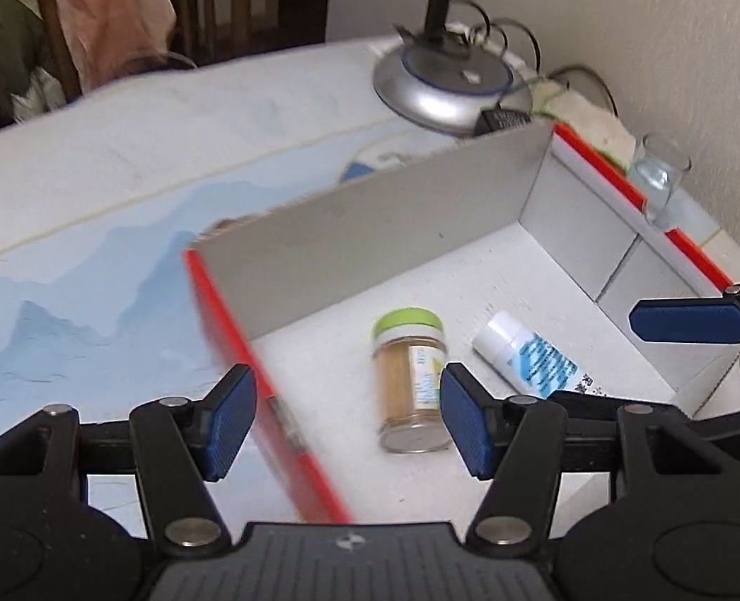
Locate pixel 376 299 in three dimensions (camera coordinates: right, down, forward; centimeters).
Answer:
(0.5, -0.1, 37.8)

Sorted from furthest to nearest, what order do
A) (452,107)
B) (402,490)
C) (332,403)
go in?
(452,107), (332,403), (402,490)

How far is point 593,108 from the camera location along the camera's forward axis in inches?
22.12

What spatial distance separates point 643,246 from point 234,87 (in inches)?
16.90

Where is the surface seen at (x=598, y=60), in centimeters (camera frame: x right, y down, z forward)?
(30.5, -30.8, 60.0)

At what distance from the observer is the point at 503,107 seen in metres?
0.51

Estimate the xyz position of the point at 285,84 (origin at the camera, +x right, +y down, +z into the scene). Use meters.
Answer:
(-0.090, -0.231, 0.532)

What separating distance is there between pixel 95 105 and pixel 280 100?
0.20 meters

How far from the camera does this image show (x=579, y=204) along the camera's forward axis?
1.227 feet

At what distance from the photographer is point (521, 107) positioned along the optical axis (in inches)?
20.53

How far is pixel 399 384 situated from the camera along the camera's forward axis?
0.973ft

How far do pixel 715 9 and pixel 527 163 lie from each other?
34.3 cm

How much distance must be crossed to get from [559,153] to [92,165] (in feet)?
1.32

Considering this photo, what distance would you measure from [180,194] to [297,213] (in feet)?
0.62

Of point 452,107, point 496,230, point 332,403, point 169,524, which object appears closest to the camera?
point 169,524

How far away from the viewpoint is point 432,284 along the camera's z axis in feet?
1.29

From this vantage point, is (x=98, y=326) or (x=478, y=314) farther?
(x=478, y=314)

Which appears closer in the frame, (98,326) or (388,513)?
(388,513)

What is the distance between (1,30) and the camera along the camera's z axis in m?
0.77

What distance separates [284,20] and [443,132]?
2009 mm

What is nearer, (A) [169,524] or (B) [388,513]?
(A) [169,524]

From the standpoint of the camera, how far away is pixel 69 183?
414 mm

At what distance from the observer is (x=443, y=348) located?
0.32m
